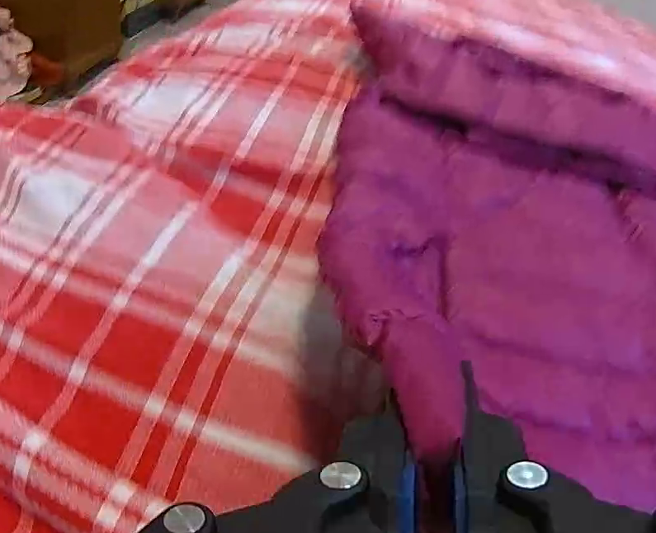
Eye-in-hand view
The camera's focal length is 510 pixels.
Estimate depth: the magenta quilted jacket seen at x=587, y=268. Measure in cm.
The camera is 29.1cm from the magenta quilted jacket seen at x=587, y=268.

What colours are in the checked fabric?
Red, white and pink

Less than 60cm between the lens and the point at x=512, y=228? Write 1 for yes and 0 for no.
1

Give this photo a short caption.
Gripper holding a puffy garment on plaid bedding

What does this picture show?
A black two-fingered gripper is pinching the edge of a puffy purple-pink garment that lies on a red and white plaid cover.

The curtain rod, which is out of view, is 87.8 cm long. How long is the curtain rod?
The curtain rod is 87.8 cm long.

